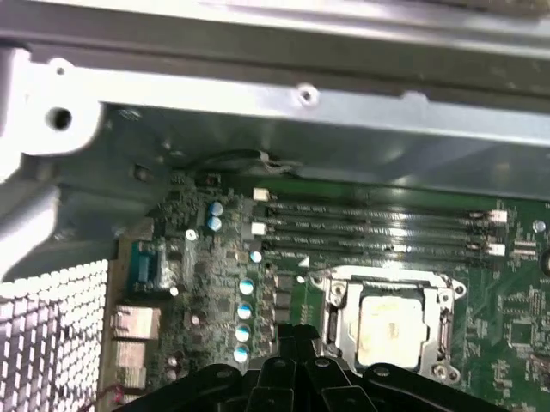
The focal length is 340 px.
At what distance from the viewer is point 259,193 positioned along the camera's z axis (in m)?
0.201

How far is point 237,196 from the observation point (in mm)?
218

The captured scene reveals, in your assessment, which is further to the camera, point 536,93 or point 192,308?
point 192,308

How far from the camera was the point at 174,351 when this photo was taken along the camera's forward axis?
0.212 m

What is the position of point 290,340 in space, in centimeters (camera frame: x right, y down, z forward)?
(0.7, 5.2, 13.6)

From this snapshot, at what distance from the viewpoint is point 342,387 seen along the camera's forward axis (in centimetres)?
9.5

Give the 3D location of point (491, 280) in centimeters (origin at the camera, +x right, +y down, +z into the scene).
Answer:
(14.5, 4.7, 22.4)

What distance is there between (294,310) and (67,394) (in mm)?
126

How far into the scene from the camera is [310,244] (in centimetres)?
21.8

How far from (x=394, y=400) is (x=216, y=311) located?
136 mm

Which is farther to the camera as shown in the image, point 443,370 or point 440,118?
point 443,370

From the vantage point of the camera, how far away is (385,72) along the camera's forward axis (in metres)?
0.071

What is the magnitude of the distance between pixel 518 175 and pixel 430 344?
4.59 inches

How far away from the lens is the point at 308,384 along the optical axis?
104 mm

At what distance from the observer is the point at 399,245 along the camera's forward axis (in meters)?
0.220

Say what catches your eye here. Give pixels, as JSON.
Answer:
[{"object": "case wall", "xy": [301, 129]}]

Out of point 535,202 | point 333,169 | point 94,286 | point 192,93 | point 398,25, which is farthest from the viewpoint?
point 398,25

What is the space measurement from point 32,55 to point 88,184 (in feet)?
0.125
